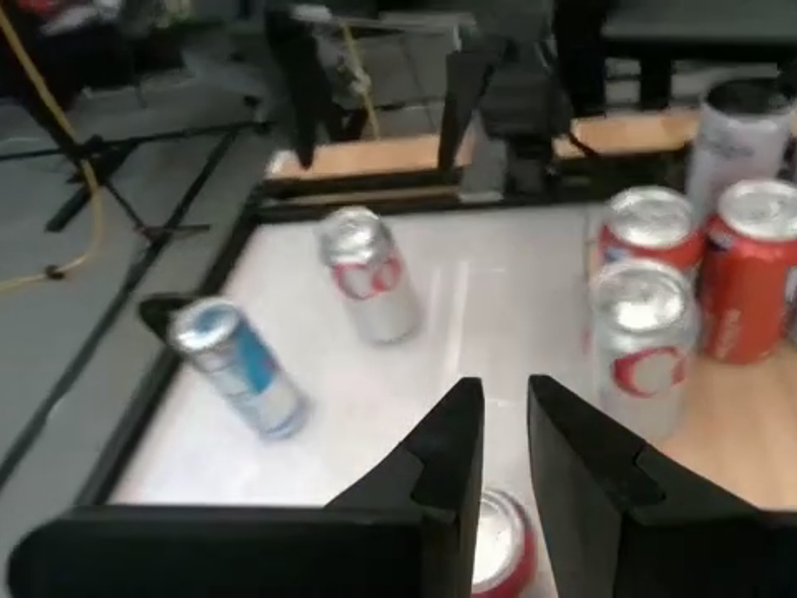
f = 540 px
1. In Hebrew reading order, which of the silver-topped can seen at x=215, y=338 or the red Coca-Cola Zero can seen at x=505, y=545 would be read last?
The silver-topped can.
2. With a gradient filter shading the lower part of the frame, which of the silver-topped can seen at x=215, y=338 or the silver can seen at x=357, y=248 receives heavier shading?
The silver-topped can.
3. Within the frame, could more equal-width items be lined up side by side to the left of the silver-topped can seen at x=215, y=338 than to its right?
No.
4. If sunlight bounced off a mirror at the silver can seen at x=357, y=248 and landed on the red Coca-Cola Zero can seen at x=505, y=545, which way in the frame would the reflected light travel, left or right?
Right.
